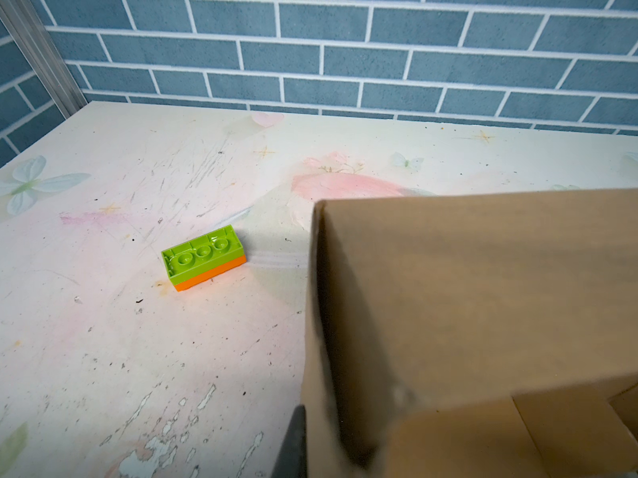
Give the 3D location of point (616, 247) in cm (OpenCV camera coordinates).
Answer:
(8.7, 0.3, 8.1)

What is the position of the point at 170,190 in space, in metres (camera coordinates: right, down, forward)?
(-0.184, -0.054, 0.331)

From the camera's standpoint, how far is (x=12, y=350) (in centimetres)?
20.0

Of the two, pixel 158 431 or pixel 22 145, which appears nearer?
pixel 158 431

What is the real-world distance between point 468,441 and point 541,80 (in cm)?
47.6

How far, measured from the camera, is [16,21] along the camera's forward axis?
408 mm

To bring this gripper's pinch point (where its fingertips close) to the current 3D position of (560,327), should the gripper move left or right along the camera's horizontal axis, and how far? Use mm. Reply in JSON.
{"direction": "right", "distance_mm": 56}

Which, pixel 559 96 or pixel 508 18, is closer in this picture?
pixel 508 18

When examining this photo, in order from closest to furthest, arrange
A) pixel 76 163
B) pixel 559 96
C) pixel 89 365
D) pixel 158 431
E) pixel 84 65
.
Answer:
pixel 158 431 < pixel 89 365 < pixel 76 163 < pixel 559 96 < pixel 84 65

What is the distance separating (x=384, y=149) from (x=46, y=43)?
1.800ft

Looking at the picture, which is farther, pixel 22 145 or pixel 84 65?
pixel 84 65

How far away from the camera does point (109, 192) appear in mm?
327

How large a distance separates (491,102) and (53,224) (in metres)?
0.608

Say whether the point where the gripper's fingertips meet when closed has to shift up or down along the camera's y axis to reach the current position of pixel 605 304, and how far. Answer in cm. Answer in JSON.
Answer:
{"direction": "up", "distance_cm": 4.4}

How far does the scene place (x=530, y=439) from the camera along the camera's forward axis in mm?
168

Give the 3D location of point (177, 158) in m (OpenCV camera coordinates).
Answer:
(-0.197, -0.102, 0.376)

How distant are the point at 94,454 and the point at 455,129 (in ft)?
1.778

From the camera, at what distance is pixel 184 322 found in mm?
219

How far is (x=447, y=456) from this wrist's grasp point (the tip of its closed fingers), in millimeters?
126

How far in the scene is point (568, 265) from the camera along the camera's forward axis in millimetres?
74

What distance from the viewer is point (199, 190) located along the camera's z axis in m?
0.332

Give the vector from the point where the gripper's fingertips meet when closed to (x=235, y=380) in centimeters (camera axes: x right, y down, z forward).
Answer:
(-5.9, 3.9, 10.0)

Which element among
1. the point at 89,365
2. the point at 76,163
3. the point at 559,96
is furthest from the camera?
the point at 559,96

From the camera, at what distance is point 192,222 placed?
11.66 inches

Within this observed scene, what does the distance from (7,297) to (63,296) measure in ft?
0.165

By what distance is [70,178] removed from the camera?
34.4cm

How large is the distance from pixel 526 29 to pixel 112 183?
564mm
